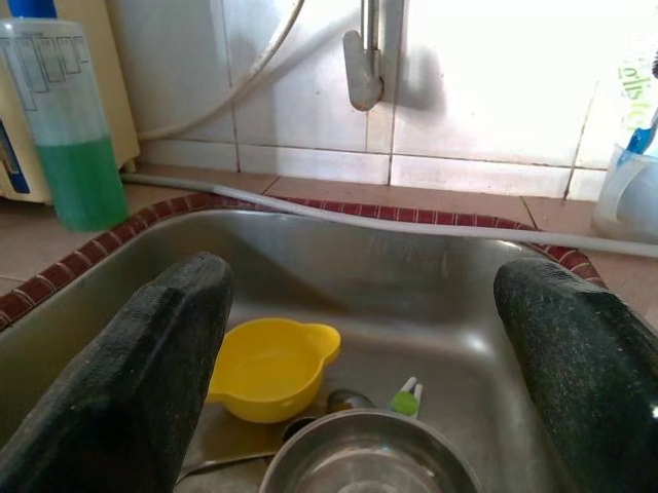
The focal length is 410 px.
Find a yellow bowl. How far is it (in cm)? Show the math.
Position in the image: (270, 364)
Endpoints: (259, 422), (287, 319)
Span in pixels = √((287 − 259)² + (422 − 319)²) = 107 px
True span ≈ 10.5 cm
Distance from the camera = focal length × true span ÷ span in pixels = 410 × 10.5 ÷ 107 = 40.2 cm
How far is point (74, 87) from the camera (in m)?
0.329
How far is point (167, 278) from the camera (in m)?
0.079
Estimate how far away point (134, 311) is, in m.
0.067
